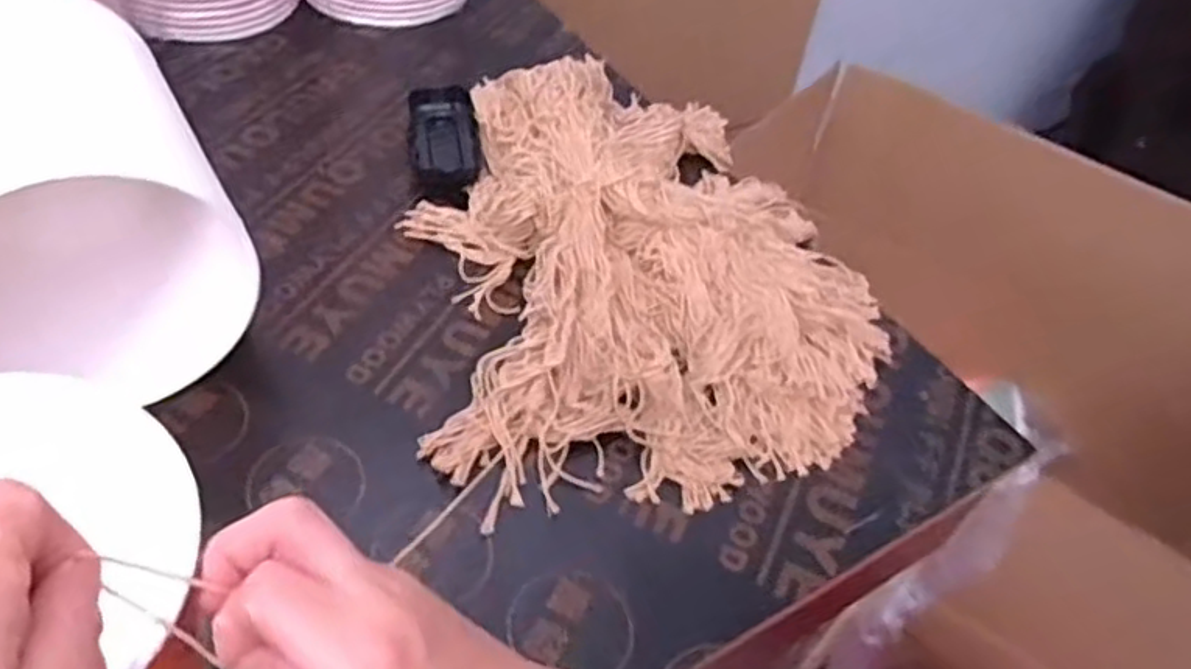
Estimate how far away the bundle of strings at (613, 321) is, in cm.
60.0
